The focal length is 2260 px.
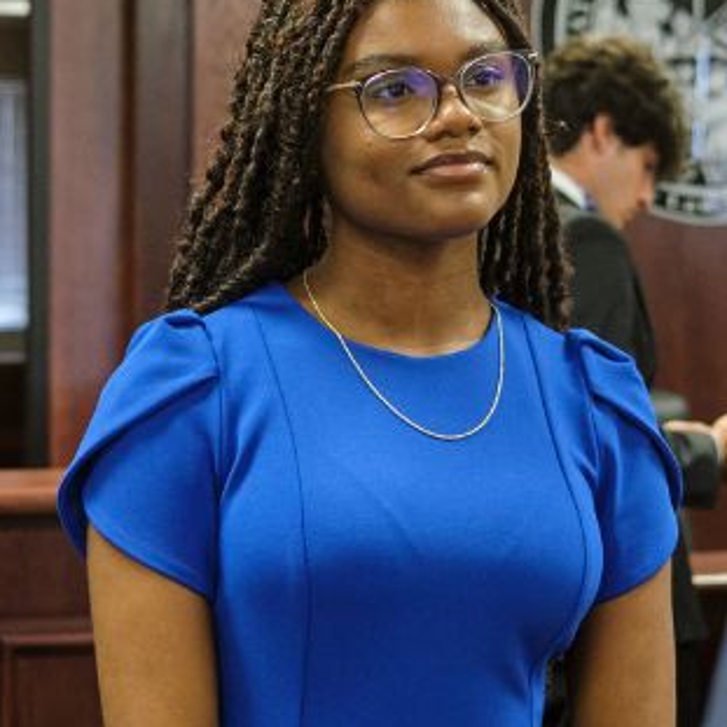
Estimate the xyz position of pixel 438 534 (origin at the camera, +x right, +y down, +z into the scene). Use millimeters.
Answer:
(51, 116, 1546)

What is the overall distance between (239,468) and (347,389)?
0.11 m

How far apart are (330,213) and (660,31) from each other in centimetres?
387

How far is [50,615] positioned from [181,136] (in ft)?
6.39

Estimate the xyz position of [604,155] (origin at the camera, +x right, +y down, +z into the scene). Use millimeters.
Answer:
(401, -346, 3740)

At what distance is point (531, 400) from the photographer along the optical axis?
168 cm

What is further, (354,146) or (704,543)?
(704,543)

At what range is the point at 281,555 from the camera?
59.8 inches

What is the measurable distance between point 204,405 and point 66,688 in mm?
1996

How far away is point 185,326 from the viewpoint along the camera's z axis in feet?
5.42

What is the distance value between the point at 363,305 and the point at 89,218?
12.0 ft

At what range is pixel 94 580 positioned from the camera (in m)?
1.57

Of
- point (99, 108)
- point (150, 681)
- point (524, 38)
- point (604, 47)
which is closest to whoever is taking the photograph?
point (150, 681)

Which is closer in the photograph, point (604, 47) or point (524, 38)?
point (524, 38)

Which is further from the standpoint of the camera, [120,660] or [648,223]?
[648,223]

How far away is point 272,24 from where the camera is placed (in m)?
1.80

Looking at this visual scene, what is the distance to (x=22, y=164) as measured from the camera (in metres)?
5.31

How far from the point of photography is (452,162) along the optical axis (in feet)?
5.56

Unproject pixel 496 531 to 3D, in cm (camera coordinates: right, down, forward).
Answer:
(9, 12, 156)

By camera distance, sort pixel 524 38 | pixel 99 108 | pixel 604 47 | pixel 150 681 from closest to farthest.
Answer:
pixel 150 681 < pixel 524 38 < pixel 604 47 < pixel 99 108

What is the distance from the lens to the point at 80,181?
5.29m

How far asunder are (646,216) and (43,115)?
1.47 metres

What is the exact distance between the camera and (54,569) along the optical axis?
11.5 ft
